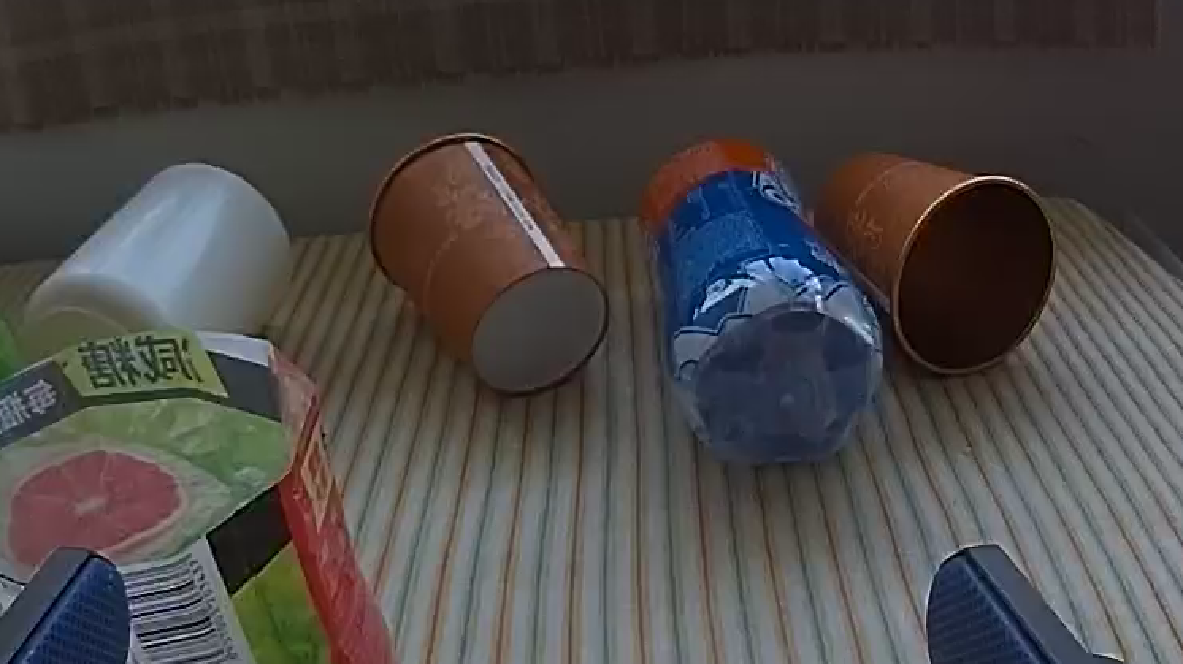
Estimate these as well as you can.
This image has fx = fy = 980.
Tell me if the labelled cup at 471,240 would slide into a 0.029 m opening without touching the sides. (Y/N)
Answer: N.
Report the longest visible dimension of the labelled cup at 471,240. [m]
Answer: ~0.103 m.
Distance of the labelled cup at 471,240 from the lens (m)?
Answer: ~0.334 m.
